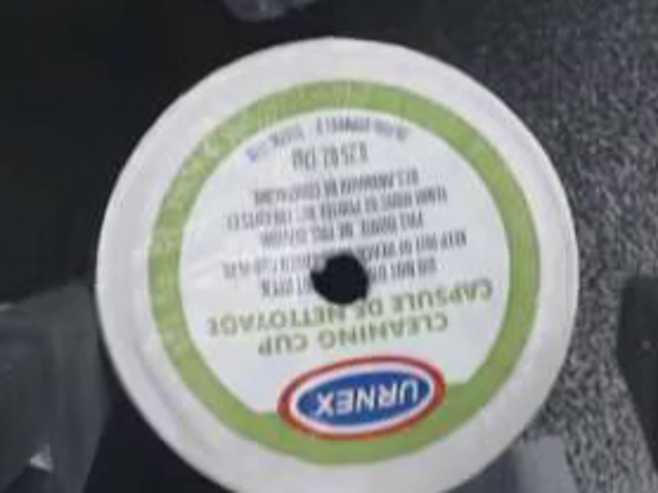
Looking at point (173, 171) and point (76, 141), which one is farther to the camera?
point (76, 141)

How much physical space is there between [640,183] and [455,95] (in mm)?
44

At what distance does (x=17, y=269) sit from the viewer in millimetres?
194

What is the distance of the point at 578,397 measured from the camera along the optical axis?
19.0 centimetres

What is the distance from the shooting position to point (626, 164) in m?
0.195

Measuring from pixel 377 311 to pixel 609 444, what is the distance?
4.7 cm

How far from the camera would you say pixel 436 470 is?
0.154 metres

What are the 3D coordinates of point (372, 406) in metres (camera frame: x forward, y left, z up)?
(0.155, -0.005, -0.016)

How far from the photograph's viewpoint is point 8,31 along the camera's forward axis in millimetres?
200

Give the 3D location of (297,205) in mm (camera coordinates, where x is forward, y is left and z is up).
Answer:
(159, 3, 4)

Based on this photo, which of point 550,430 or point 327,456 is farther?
point 550,430

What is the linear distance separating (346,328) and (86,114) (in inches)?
2.31

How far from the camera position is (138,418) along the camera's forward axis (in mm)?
191

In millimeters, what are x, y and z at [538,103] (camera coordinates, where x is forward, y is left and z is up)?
(197, -27, 19)

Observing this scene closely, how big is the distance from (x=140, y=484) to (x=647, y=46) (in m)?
0.087

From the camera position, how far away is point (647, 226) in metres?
0.194

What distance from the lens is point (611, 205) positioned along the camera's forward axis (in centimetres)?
19.4

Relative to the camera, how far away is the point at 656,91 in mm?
197

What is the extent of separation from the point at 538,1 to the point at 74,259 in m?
0.069

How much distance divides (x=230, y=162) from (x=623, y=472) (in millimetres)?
66
